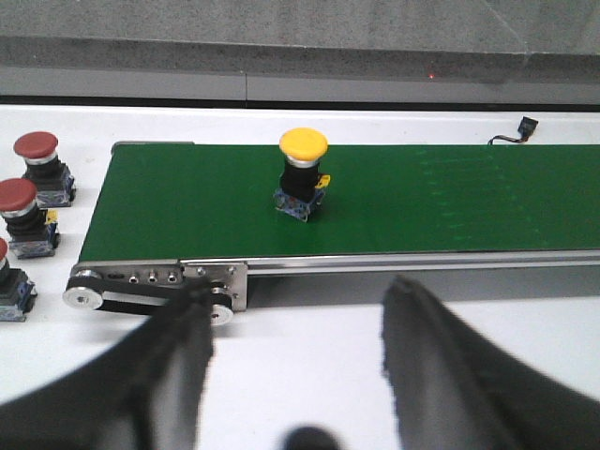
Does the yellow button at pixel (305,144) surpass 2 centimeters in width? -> yes
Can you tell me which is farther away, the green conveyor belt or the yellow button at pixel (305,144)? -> the green conveyor belt
